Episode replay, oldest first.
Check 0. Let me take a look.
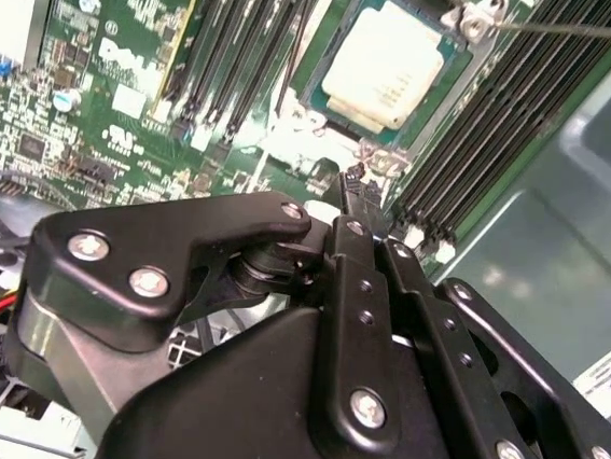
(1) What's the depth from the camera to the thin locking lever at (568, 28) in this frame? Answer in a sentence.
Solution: The thin locking lever at (568, 28) has a depth from the camera of 134 millimeters.
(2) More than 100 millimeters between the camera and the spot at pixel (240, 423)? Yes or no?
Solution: no
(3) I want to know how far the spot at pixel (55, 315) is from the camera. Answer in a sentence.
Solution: In this image, the depth of the spot at pixel (55, 315) is roughly 70 millimeters.
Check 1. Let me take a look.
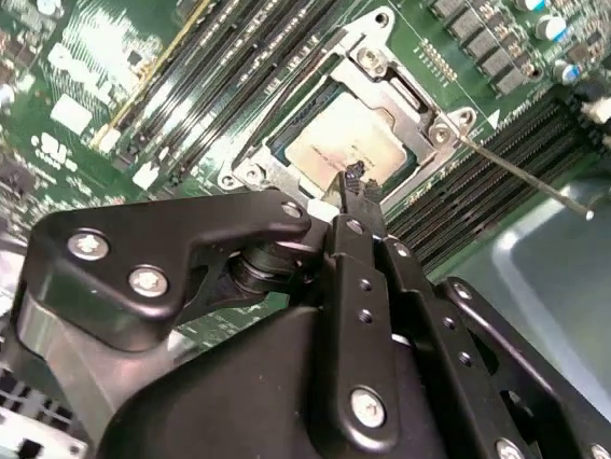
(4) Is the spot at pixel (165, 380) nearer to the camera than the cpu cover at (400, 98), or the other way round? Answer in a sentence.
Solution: Between the cpu cover at (400, 98) and the spot at pixel (165, 380), the one closer to the camera is the spot at pixel (165, 380).
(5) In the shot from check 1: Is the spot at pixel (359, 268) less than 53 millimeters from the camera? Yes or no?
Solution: no
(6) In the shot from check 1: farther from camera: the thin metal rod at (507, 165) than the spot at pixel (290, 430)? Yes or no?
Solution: yes
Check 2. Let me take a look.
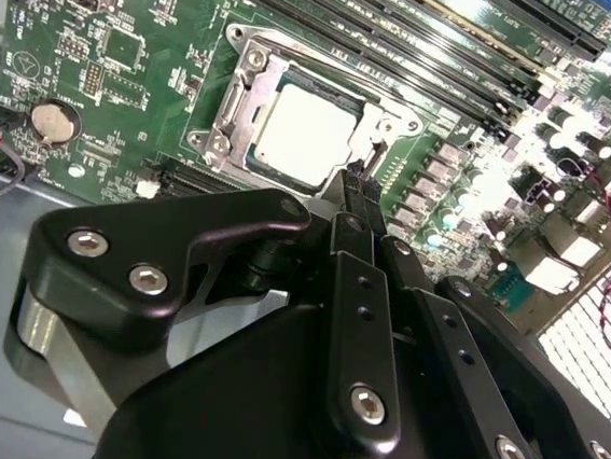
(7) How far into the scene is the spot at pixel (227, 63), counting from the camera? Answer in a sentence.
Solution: The z-distance from the camera to the spot at pixel (227, 63) is 198 millimeters.
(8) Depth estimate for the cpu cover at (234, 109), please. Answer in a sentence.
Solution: The camera depth at the cpu cover at (234, 109) is 203 millimeters.
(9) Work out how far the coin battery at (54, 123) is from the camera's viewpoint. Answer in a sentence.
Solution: The distance between the lens and the coin battery at (54, 123) is 211 millimeters.
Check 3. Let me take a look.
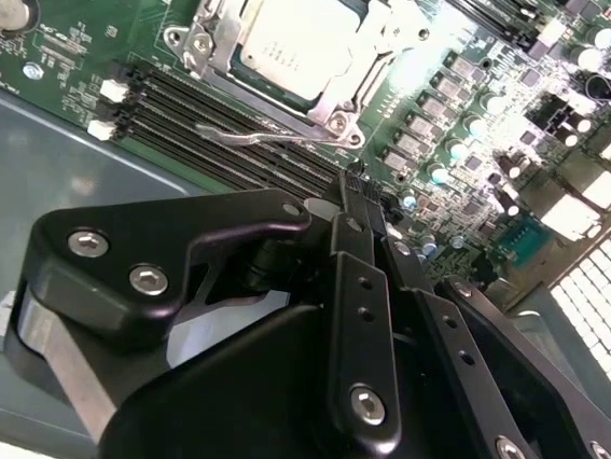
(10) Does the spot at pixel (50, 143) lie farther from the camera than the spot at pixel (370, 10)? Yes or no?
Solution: yes
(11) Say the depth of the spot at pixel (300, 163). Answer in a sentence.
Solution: The depth of the spot at pixel (300, 163) is 215 millimeters.
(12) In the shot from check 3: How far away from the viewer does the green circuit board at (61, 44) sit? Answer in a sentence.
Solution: The green circuit board at (61, 44) is at a depth of 191 millimeters.
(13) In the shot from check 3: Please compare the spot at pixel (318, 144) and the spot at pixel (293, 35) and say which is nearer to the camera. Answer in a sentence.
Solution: Of the spot at pixel (318, 144) and the spot at pixel (293, 35), the shallower in depth is the spot at pixel (293, 35).
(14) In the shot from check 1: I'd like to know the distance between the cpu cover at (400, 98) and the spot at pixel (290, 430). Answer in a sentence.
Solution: The cpu cover at (400, 98) and the spot at pixel (290, 430) sit about 142 millimeters from each other.
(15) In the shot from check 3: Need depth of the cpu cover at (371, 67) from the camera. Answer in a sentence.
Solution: The depth of the cpu cover at (371, 67) is 186 millimeters.
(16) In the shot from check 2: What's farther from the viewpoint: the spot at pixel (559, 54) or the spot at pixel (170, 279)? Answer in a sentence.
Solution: For the spot at pixel (559, 54) versus the spot at pixel (170, 279), the deeper object is the spot at pixel (559, 54).
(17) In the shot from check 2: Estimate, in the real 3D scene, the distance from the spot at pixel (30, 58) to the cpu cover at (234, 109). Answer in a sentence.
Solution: The actual distance between the spot at pixel (30, 58) and the cpu cover at (234, 109) is close to 98 millimeters.
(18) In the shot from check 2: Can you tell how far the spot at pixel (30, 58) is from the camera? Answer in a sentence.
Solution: The camera is separated from the spot at pixel (30, 58) by 201 millimeters.
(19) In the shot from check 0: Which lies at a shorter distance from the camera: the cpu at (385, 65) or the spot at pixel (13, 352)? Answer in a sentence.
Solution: When the cpu at (385, 65) and the spot at pixel (13, 352) are compared by distance to the camera, the closer is the spot at pixel (13, 352).
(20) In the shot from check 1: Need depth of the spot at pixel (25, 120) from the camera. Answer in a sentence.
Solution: The range from the camera to the spot at pixel (25, 120) is 180 millimeters.
